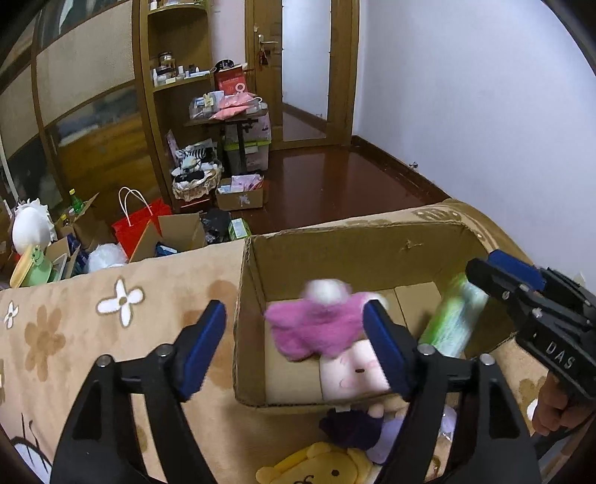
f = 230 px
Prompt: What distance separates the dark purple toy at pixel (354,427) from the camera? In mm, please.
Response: about 132mm

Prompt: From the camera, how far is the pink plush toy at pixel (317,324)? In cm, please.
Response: about 19.5cm

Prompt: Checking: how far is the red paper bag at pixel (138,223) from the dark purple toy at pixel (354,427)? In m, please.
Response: about 0.800m

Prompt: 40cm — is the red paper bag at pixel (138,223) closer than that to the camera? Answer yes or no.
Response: no

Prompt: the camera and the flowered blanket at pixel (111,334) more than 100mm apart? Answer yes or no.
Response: yes

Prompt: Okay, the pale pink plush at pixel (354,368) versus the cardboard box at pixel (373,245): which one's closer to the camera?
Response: the pale pink plush

